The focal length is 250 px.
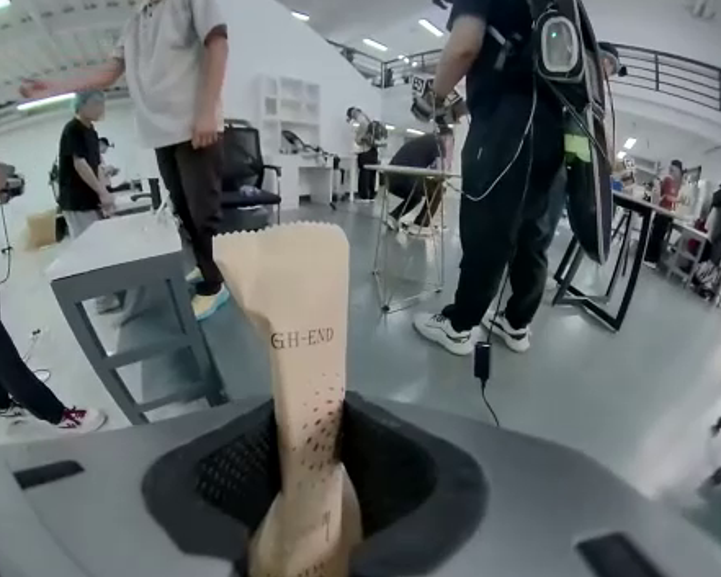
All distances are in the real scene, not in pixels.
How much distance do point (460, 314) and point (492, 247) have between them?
0.956 feet

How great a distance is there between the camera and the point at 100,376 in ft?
1.710

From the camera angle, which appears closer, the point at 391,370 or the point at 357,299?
the point at 391,370

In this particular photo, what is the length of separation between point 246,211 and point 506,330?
2.116 meters

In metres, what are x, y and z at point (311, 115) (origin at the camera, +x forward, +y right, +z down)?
(3.124, -0.655, -2.566)

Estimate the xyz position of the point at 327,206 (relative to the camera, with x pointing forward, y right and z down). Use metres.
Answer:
(3.516, -0.466, -1.211)

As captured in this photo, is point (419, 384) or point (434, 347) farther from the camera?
point (434, 347)

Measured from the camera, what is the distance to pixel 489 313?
122.2 centimetres

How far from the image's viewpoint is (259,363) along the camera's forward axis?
85.8 cm

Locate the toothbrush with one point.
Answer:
(291, 375)

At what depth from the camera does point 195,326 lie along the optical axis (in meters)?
0.700

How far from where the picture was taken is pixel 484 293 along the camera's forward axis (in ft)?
2.761

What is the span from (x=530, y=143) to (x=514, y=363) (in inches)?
32.34

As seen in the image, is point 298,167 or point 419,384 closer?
point 419,384

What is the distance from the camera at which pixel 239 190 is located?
1.755 m

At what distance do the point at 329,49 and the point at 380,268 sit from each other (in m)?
3.876

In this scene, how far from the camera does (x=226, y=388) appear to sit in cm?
73.8

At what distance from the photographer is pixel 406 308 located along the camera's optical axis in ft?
4.216
